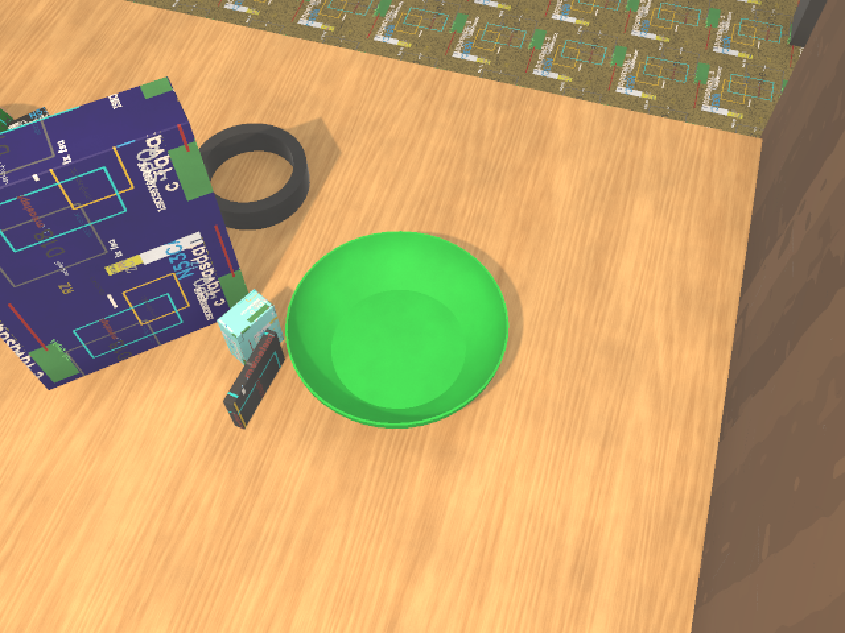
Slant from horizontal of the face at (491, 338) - 52°
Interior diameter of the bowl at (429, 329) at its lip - 0.16 metres
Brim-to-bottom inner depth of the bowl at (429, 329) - 0.04 metres
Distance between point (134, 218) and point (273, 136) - 0.23 metres
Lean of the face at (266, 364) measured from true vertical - 1°
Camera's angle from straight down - 30°
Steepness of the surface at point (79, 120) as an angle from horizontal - 0°
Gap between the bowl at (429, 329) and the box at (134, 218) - 0.04 metres
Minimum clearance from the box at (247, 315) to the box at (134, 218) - 0.02 metres
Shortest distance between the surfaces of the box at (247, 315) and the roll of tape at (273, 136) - 0.09 metres
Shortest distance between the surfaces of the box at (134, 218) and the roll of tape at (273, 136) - 0.04 metres
